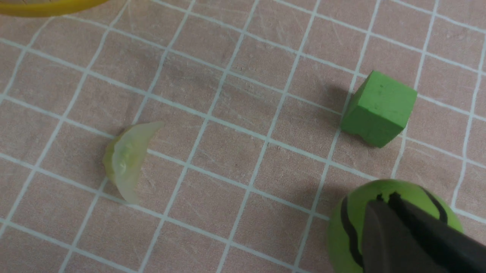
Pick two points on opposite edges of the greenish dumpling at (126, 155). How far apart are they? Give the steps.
Actual span ≈ 2.6 cm
Edge pixels: (105, 149), (143, 161)
Span in pixels = sqrt((143 - 105)^2 + (161 - 149)^2) = 40 px
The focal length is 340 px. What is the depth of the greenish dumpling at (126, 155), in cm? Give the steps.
Distance = focal length * actual span / span in pixels = 340 * 2.6 / 40 = 22.1 cm
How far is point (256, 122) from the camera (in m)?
0.263
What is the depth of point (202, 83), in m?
0.269
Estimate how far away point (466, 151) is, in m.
0.268
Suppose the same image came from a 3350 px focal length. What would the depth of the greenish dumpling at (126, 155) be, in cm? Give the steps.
Distance = focal length * actual span / span in pixels = 3350 * 2.6 / 40 = 217.8 cm
